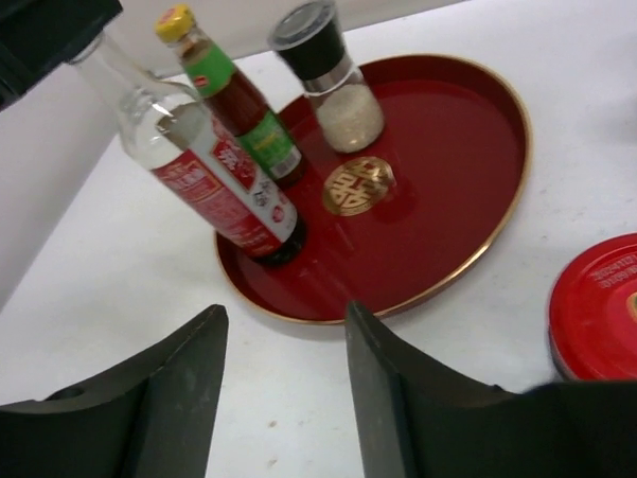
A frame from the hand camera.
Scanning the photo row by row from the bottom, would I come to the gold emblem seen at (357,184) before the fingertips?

no

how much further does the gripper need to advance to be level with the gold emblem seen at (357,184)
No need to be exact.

23 cm

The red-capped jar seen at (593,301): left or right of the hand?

right

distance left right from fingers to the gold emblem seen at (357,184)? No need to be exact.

right by 6 cm

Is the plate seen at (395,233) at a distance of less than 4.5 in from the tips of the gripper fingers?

no

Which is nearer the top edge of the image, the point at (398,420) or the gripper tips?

the gripper tips

